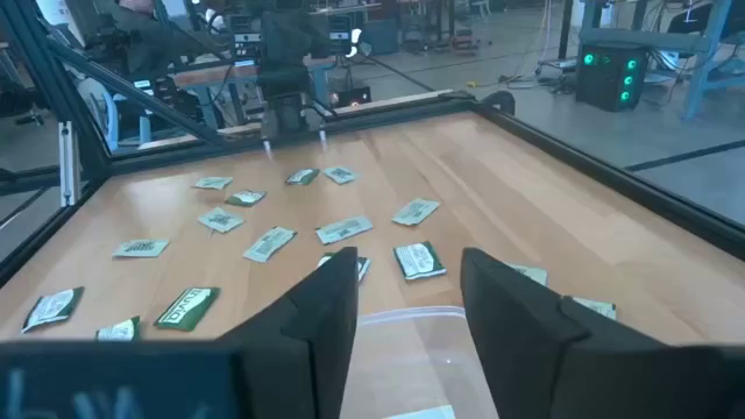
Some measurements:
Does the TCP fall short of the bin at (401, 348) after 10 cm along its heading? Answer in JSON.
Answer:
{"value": true}
